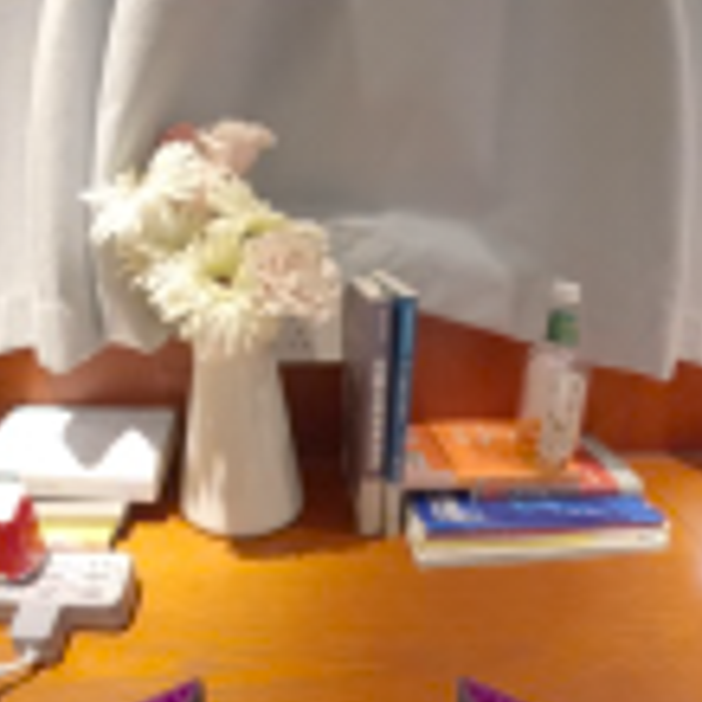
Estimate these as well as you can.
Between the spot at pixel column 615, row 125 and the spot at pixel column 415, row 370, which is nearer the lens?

The spot at pixel column 615, row 125

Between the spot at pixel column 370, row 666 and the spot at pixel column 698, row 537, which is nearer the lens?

The spot at pixel column 370, row 666

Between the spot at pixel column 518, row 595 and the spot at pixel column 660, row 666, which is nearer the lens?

The spot at pixel column 660, row 666

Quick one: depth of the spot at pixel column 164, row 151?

46.5 centimeters

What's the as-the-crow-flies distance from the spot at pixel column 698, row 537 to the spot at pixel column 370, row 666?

43.3 centimeters

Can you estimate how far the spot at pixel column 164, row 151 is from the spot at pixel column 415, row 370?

39.4 centimeters

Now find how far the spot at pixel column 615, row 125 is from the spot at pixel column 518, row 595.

50.7 centimeters

